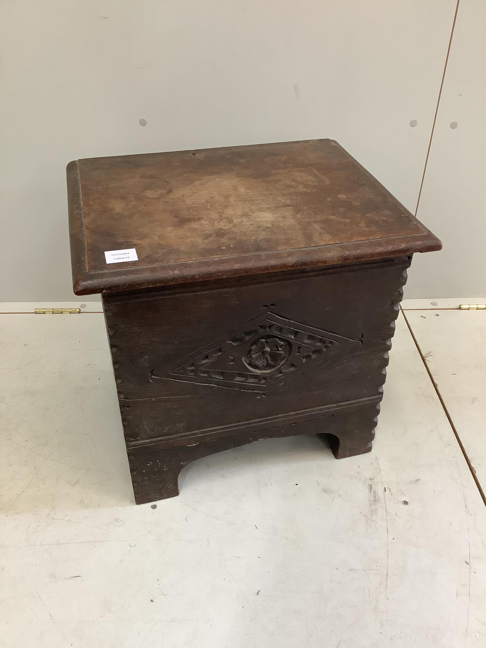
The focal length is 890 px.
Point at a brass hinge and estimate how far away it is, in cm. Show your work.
Pixel: (56, 311)
Endpoints: (35, 312), (80, 310)
Size in the image = sqrt((80 - 35)^2 + (312 - 310)^2) = 45 px
Actual size: about 8.2 cm
Depth = focal length * actual size / size in the image = 890 * 8.2 / 45 = 162.2 cm
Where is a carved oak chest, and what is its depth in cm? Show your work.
Pixel: (241, 295)
Endpoints: (75, 289), (399, 300)
Size in the image = sqrt((399 - 75)^2 + (300 - 289)^2) = 324 px
Actual size: about 41.8 cm
Depth = focal length * actual size / size in the image = 890 * 41.8 / 324 = 114.8 cm
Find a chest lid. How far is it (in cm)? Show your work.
Pixel: (230, 214)
Endpoints: (69, 222), (406, 209)
Size in the image = sqrt((406 - 69)^2 + (222 - 209)^2) = 337 px
Actual size: about 42.9 cm
Depth = focal length * actual size / size in the image = 890 * 42.9 / 337 = 113.3 cm
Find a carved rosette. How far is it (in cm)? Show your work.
Pixel: (257, 355)
Endpoints: (150, 376), (358, 341)
Size in the image = sqrt((358 - 150)^2 + (376 - 341)^2) = 211 px
Actual size: about 27.4 cm
Depth = focal length * actual size / size in the image = 890 * 27.4 / 211 = 115.6 cm
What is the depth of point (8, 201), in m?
1.50
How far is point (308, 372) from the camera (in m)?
1.20
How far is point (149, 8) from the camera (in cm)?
132.7
